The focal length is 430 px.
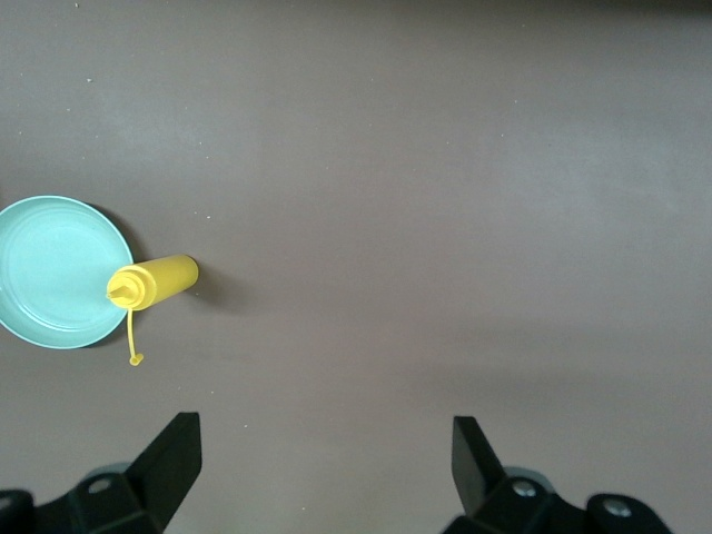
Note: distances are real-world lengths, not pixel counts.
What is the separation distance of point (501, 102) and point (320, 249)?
302 millimetres

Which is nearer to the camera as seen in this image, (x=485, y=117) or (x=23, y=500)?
(x=23, y=500)

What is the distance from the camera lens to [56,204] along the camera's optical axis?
0.543 meters

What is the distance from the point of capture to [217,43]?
21.08 inches

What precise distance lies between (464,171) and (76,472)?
2.250 ft

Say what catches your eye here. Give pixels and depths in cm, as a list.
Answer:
- yellow squeeze bottle (152, 282): 44.1 cm

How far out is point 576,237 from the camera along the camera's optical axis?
1.904ft

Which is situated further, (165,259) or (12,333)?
(12,333)

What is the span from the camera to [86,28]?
529 millimetres

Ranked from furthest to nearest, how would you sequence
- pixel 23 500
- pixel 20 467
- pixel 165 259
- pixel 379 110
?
pixel 20 467 → pixel 379 110 → pixel 165 259 → pixel 23 500

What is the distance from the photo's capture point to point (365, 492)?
0.622 metres

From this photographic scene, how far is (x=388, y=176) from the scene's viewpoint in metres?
0.563

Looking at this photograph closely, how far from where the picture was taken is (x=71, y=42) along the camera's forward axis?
0.531 meters

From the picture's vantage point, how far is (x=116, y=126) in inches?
21.51

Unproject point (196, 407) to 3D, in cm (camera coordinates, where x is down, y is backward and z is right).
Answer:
(19.4, -60.0, -22.8)

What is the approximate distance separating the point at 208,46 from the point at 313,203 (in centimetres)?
23.4

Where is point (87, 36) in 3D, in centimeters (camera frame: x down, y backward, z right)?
(-29.0, -53.1, -33.8)

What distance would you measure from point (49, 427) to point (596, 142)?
2.772ft
